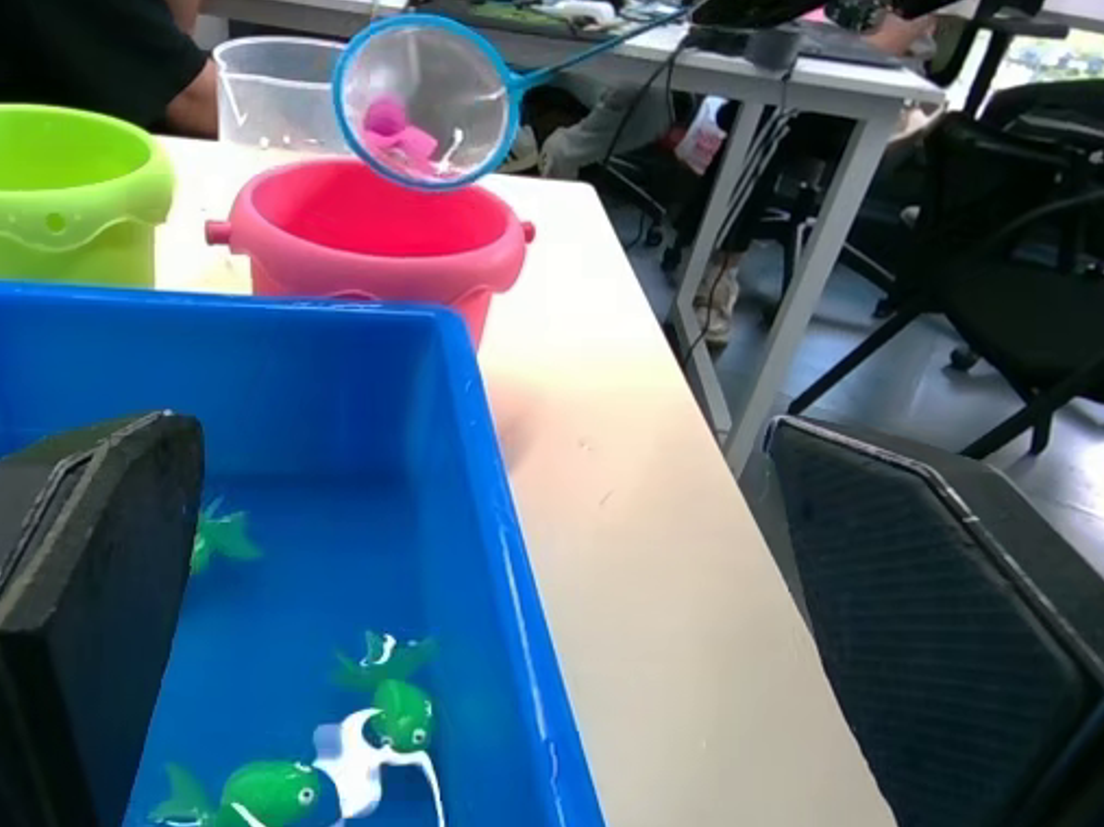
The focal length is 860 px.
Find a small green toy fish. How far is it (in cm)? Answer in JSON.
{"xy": [388, 660], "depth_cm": 24.7}
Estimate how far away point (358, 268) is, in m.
0.292
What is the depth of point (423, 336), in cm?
28.9
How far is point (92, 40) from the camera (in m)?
0.889
